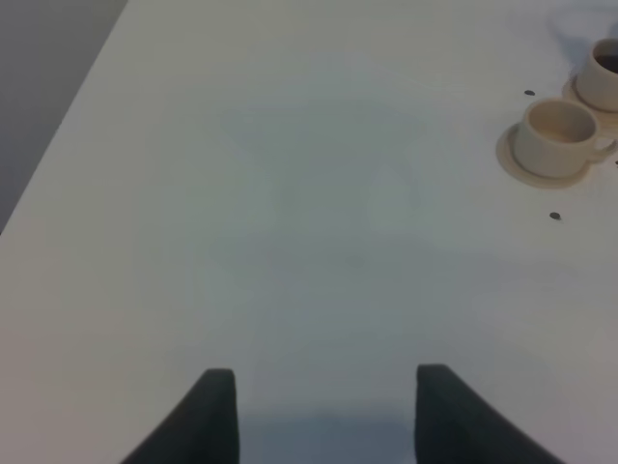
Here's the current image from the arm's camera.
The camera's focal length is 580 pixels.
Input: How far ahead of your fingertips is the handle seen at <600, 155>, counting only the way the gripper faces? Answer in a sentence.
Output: The forward offset of the handle seen at <600, 155> from the gripper's fingertips along the approach axis is 10.8 inches.
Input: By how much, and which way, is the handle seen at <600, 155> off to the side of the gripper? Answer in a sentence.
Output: For the fingers to line up with the handle seen at <600, 155>, the hand should shift 7.3 inches right.
